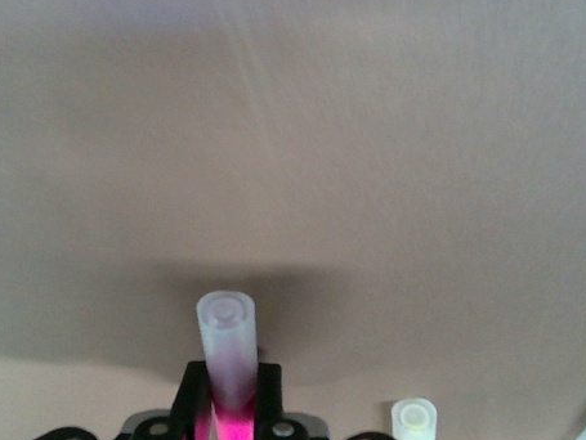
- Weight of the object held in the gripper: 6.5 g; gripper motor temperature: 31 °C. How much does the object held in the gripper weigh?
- 6.5 g
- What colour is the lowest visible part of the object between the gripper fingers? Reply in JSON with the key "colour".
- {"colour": "pink"}
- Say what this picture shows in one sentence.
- A black gripper holds a tube-shaped object with a cloudy white top and a bright pink lower part above a plain beige-grey surface.
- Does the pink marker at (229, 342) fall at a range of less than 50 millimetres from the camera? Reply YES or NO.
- NO.
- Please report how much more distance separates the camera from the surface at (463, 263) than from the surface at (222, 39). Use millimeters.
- Depth difference is 41 millimetres.
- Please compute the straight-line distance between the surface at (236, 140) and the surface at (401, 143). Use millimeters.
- ~39 millimetres
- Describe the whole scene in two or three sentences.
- A plain beige-grey surface fills most of the view, with a soft shadow across its lower left. At the bottom, black gripper fingers hold an upright tube-like object that is whitish on top and bright pink below. Another whitish, round-topped object is partly visible at the bottom edge, to the right.
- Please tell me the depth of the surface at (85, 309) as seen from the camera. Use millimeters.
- Around 146 millimetres.
